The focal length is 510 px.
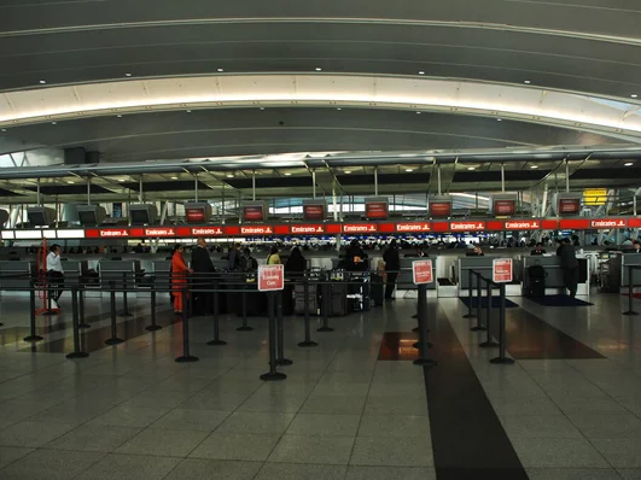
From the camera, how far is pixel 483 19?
13.6 m

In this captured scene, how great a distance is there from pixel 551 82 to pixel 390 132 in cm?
974

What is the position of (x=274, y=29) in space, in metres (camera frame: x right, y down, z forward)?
(-1.32, -6.07, 14.83)

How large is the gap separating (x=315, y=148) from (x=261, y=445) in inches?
1014

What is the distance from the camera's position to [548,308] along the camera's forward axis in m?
13.2

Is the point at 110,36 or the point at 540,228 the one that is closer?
the point at 110,36

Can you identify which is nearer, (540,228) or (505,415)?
(505,415)

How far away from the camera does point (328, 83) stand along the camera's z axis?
21.6m

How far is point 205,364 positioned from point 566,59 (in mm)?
14362

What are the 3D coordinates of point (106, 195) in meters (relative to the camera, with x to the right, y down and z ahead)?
(-11.24, -2.32, 27.33)

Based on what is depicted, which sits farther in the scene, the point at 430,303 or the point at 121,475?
the point at 430,303

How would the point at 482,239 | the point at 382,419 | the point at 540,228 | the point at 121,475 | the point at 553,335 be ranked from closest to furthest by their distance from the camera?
the point at 121,475, the point at 382,419, the point at 553,335, the point at 540,228, the point at 482,239

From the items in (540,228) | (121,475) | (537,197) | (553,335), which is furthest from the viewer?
(537,197)

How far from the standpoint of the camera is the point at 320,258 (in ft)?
64.0

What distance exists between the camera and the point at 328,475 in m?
3.94

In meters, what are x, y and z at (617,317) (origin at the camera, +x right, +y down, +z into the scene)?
(6.65, 1.74, 11.31)

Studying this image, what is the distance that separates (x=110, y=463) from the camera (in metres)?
4.28

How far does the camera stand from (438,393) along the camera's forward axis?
6.04 meters

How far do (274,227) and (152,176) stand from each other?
241 inches

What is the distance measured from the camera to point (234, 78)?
21.6 m

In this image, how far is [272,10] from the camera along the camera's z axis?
13.3m

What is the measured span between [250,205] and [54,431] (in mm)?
14888

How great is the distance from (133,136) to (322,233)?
41.8ft
